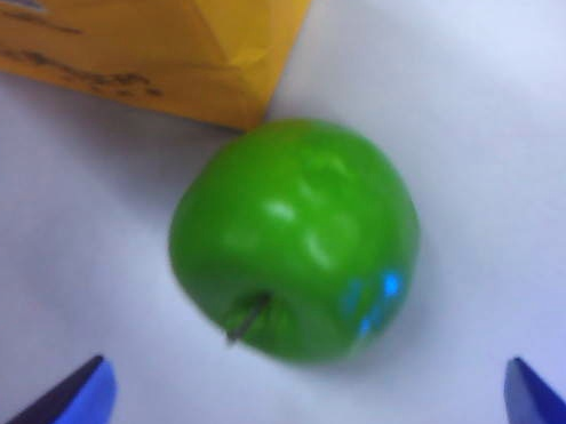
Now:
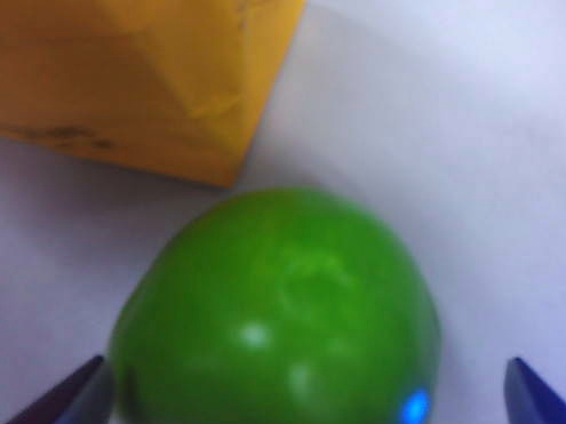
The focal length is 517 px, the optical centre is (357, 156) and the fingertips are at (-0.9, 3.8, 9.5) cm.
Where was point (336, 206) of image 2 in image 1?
[341, 129]
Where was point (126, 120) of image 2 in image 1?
[177, 68]
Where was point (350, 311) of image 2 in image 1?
[349, 194]
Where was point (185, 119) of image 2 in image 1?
[223, 67]
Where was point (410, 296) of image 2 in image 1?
[395, 195]
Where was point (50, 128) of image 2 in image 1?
[116, 75]
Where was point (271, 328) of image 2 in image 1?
[291, 204]
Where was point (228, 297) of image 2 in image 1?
[260, 183]
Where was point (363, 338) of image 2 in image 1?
[357, 214]
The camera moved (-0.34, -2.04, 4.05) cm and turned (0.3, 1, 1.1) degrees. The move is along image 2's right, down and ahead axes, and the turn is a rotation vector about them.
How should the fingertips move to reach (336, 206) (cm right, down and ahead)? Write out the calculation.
Match in image 1: (341, 129)
Lens distortion: small
Without the rotation = (341, 129) rotated by (-0.3, -1, -1.1) degrees = (331, 132)
Disparity in y = 132 - 206 = -74 px
Pixels from centre = 132 - 156 = -24 px
Depth = (focal length * move down - pixels from centre * move ahead) / disparity = (517 * (-2.04) - (-24) * 4.05) / (-74) = (-1054.68 - (-97.2)) / (-74) = -957.48 / (-74) = 12.9 cm
Right of the camera = (x - centre x) * depth / focal length = (336 - 357) * 12.9 / 517 = -0.5 cm
Down from the camera = (y - centre y) * depth / focal length = (206 - 156) * 12.9 / 517 = 1.2 cm
From the fingertips = (right, down, depth) - fingertips = (-0.5, 1.2, 12.9) - (-0.9, 3.8, 9.5) = (0.4, -2.6, 3.4) cm
Would closing now pinch that exact spot? no
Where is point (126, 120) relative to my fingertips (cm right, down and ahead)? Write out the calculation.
Match in image 1: (177, 68)
Lens distortion: small
Without the rotation = (177, 68) rotated by (-0.3, -1, -1.1) degrees = (165, 74)
Disparity in y = 74 - 120 = -46 px
Pixels from centre = 74 - 156 = -82 px
Depth = (focal length * move down - pixels from centre * move ahead) / disparity = (517 * (-2.04) - (-82) * 4.05) / (-46) = (-1054.68 - (-332.1)) / (-46) = -722.58 / (-46) = 15.7 cm
Right of the camera = (x - centre x) * depth / focal length = (126 - 357) * 15.7 / 517 = -7.0 cm
Down from the camera = (y - centre y) * depth / focal length = (120 - 156) * 15.7 / 517 = -1.1 cm
From the fingertips = (right, down, depth) - fingertips = (-7.0, -1.1, 15.7) - (-0.9, 3.8, 9.5) = (-6.1, -4.9, 6.2) cm
Would closing now pinch that exact spot? no
